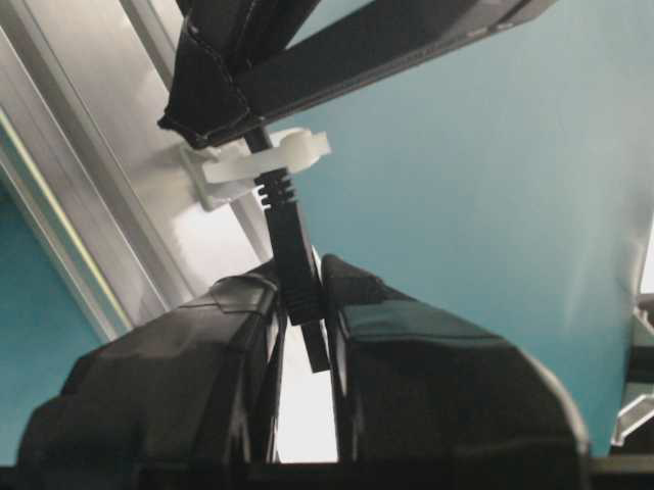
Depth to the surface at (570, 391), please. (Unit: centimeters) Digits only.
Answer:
30.6
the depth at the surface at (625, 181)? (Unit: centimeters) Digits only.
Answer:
35.4
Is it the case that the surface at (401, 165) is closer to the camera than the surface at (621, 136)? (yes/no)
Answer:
Yes
